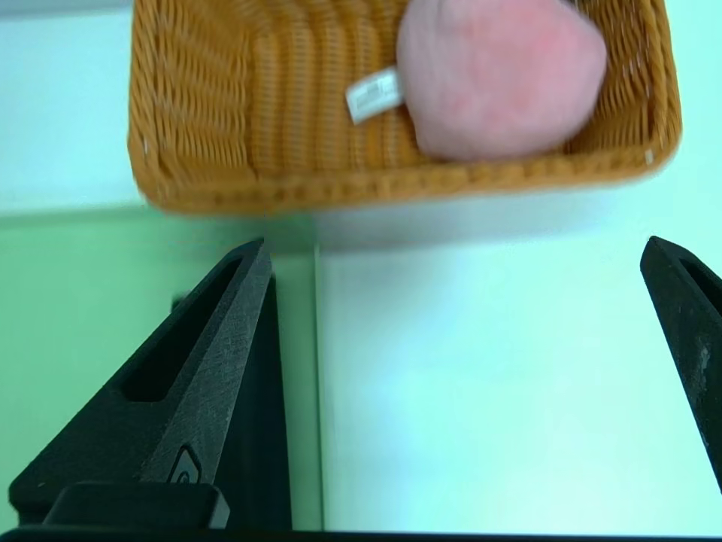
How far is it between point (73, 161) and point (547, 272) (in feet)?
1.156

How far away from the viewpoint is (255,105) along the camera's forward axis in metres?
0.362

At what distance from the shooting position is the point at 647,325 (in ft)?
0.989

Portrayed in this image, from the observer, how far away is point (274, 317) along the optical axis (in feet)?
1.051

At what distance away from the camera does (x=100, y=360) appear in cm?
34.5

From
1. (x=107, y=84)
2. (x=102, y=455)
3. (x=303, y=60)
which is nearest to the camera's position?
(x=102, y=455)

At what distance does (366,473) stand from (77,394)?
20.0 cm

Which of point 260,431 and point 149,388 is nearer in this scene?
point 149,388

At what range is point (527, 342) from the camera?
310 mm

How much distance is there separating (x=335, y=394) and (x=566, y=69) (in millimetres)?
242

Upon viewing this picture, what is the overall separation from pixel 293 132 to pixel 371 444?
220 mm

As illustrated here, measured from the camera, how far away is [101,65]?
39.6 centimetres

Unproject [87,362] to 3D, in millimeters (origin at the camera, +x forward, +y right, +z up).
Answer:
(346, -182, -62)

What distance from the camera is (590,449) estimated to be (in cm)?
29.2

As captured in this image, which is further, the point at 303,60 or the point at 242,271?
the point at 303,60

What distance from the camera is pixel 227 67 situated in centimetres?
35.2

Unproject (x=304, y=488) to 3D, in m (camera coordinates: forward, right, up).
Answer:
(0.311, -0.035, -0.137)

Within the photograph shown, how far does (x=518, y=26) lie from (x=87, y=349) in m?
0.339

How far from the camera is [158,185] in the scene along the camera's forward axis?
274mm

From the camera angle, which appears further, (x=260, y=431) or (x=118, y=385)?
(x=260, y=431)

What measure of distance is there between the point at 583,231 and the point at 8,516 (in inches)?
16.44

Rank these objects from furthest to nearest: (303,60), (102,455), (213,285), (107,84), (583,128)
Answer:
(107,84), (303,60), (583,128), (213,285), (102,455)

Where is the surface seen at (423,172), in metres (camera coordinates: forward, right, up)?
(0.256, 0.034, 0.052)
